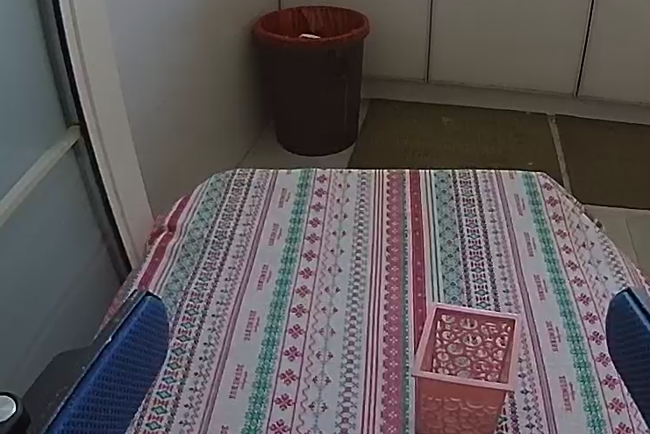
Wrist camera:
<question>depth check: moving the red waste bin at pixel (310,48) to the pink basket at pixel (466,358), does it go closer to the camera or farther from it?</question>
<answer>Closer</answer>
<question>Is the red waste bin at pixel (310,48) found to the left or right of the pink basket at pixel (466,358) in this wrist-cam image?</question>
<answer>Left</answer>
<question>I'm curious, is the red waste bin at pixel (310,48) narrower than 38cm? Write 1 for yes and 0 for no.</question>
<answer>1</answer>
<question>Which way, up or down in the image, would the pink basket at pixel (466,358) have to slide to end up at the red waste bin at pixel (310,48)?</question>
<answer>Up</answer>
